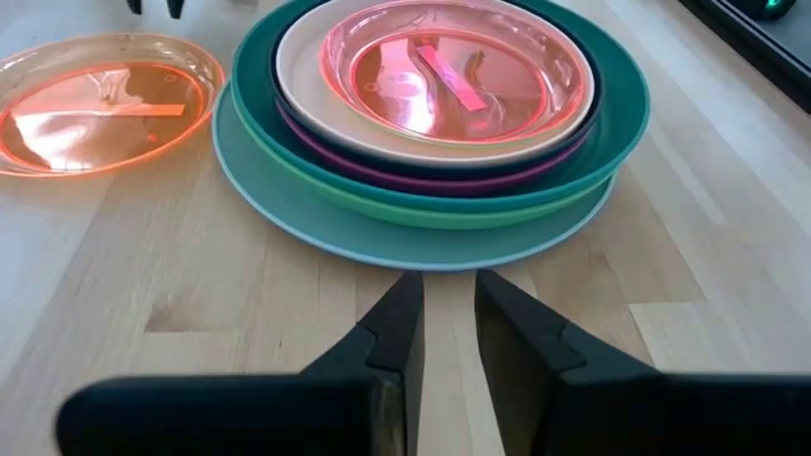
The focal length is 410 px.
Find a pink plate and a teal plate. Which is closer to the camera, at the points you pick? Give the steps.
Pink plate: at (463, 74), depth ≈ 26.1 cm
Teal plate: at (378, 242), depth ≈ 20.4 cm
Comparison: 20.4 < 26.1
Closer to the camera: teal plate
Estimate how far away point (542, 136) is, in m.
0.21
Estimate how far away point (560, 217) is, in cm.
21.8
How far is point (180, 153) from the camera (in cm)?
25.4
